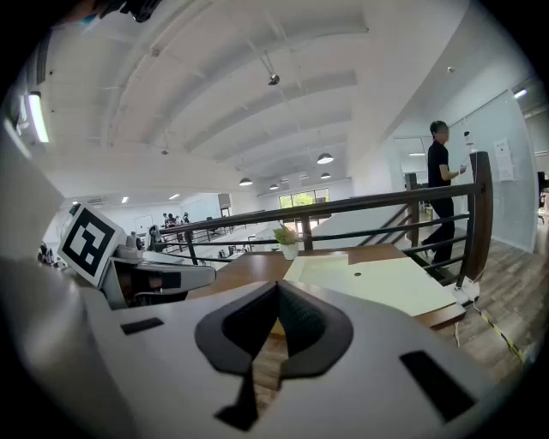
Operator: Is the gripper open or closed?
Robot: Partly open
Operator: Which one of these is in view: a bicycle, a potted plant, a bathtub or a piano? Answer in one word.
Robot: Plant
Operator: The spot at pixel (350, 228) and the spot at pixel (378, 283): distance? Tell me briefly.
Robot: 1.95 metres
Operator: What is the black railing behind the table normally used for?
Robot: It keeps people from falling over the edge.
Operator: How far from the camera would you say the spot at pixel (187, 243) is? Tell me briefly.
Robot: 1.41 metres, roughly.
